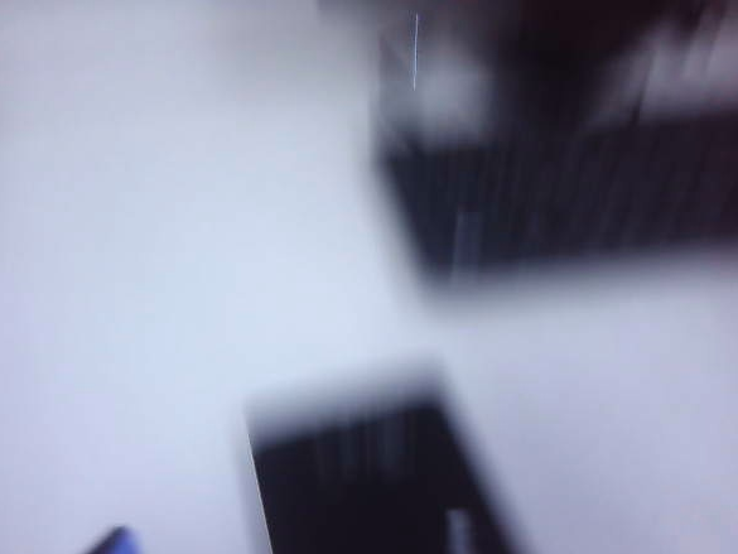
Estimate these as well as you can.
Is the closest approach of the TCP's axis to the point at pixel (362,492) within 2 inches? No
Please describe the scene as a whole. The scene is strongly blurred, and much of it is taken up by a plain, pale surface. A black object with straight edges extends past the bottom of the frame, and a larger dark shape occupies the upper right. A small part of a blue and dark item appears in the lower left corner.
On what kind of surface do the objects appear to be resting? They appear to be resting on a plain, whitish surface.
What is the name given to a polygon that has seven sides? A heptagon.
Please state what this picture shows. The picture is a heavily blurred view of dark, straight-edged objects on a pale surface, with a small blue and dark item partly visible at the bottom left.
